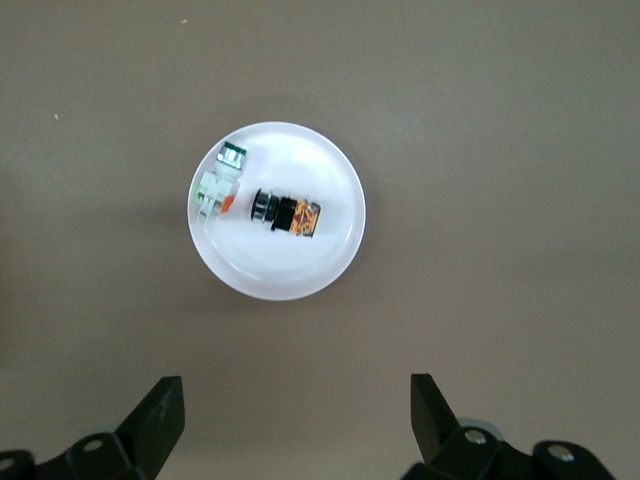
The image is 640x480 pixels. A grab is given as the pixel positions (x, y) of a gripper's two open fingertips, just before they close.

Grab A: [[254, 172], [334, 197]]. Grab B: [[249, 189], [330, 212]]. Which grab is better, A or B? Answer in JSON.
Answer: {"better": "B", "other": "slips"}

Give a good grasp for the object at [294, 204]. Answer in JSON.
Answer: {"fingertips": [[280, 239], [293, 187]]}

